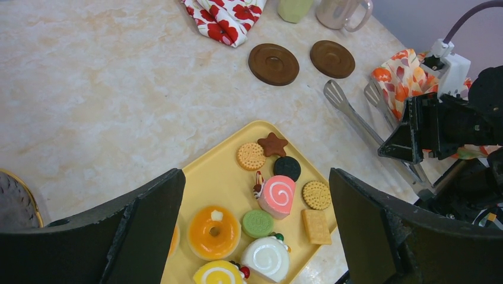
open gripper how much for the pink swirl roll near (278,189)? ~4.9 cm.
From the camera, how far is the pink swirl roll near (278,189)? ~37.7 cm.
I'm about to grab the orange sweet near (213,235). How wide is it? ~6.8 cm.
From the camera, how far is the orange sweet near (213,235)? ~33.5 cm.
